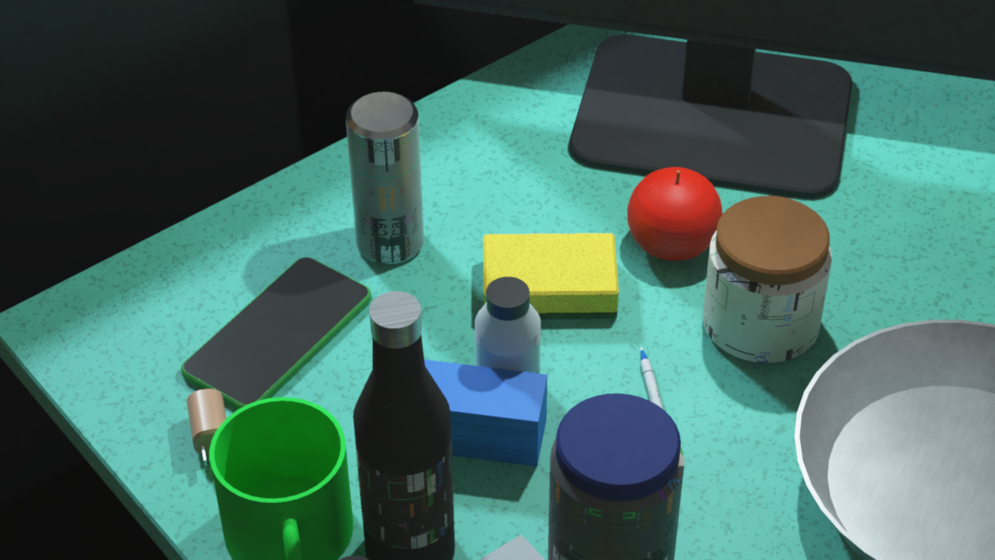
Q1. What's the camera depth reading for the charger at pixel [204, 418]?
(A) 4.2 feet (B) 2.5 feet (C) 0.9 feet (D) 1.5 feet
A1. (A)

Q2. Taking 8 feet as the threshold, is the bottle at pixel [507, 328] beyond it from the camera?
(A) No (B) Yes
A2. (A)

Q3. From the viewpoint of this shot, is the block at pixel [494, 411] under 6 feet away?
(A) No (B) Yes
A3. (B)

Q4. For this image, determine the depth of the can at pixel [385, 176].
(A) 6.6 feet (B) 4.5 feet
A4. (B)

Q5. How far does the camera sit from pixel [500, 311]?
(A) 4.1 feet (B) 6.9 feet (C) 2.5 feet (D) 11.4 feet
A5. (A)

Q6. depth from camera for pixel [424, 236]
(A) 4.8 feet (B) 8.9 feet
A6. (A)

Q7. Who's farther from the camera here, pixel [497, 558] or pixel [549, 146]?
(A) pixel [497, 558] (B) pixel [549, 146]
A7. (B)

